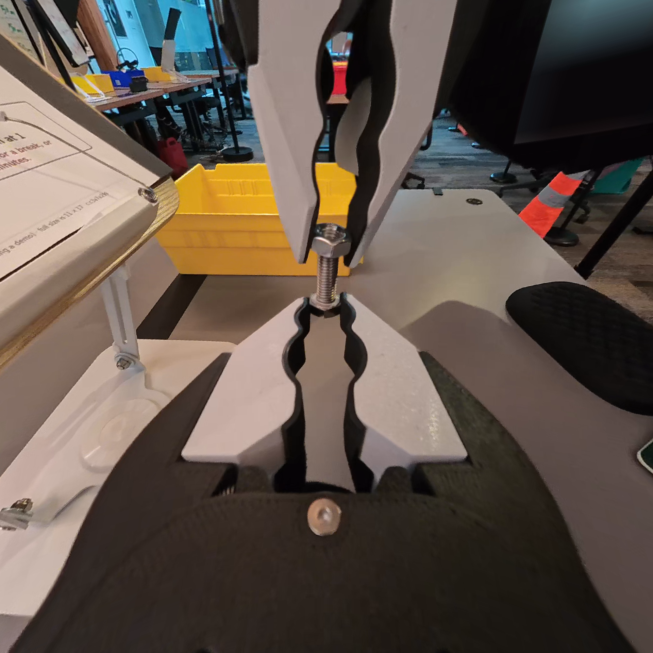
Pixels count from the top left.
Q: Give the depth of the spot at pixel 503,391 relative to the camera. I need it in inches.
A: Around 11.0 inches.
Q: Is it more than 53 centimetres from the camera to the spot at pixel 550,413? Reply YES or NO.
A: NO.
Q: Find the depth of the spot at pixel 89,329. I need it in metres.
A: That's 0.348 metres.
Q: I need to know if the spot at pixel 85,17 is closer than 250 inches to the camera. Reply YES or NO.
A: YES.
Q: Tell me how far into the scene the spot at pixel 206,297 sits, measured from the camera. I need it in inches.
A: Close to 15.4 inches.
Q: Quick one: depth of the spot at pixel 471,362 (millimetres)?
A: It's 306 millimetres away.
